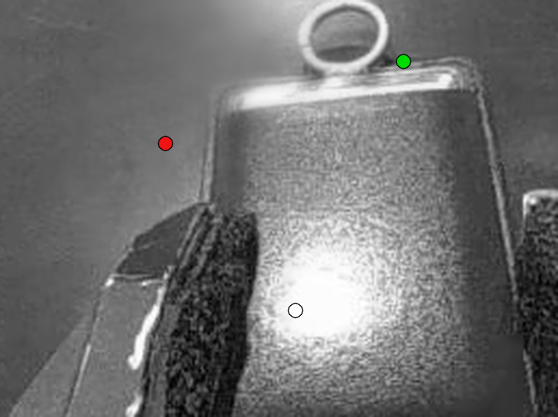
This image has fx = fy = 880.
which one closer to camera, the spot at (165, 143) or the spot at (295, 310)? The spot at (295, 310)
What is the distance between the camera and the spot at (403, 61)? Approx. 8.8 inches
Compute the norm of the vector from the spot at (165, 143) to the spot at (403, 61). Approx. 2.5 inches
